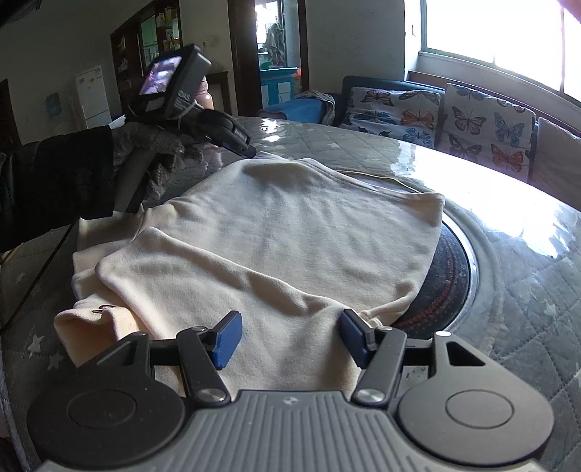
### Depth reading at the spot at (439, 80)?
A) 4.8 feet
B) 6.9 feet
A) 4.8 feet

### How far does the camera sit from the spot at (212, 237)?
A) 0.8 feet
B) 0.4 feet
A) 0.8 feet

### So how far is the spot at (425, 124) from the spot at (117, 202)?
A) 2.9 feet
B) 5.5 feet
B) 5.5 feet

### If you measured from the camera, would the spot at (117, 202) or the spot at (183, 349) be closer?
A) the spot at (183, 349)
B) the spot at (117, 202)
A) the spot at (183, 349)

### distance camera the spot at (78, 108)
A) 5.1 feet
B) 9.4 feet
B) 9.4 feet

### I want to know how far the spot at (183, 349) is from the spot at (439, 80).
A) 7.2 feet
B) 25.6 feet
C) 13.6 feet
A) 7.2 feet

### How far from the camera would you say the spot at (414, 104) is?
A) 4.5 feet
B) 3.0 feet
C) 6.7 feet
A) 4.5 feet

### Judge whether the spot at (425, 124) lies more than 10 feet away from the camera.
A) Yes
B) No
B) No

